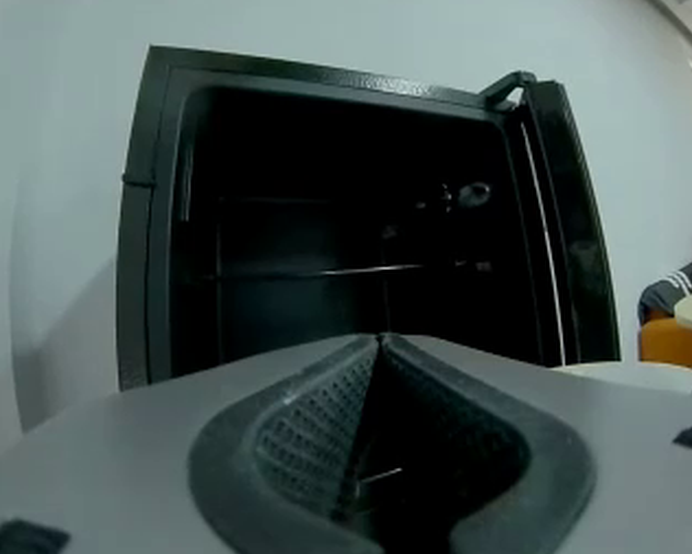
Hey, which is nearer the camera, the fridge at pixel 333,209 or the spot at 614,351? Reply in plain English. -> Depth-wise, of the fridge at pixel 333,209 and the spot at 614,351, the nearer is the spot at 614,351.
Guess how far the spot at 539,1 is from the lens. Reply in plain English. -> In camera coordinates, the spot at 539,1 has a depth of 77.0 cm.
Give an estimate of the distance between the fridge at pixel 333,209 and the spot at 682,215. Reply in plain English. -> Measured point to point, the fridge at pixel 333,209 and the spot at 682,215 are 159.7 cm apart.
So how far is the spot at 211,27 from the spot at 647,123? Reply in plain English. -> Straight-line distance, the spot at 211,27 to the spot at 647,123: 163.8 cm.
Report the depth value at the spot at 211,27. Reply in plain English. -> Seen from the camera, the spot at 211,27 lies at a depth of 52.0 cm.
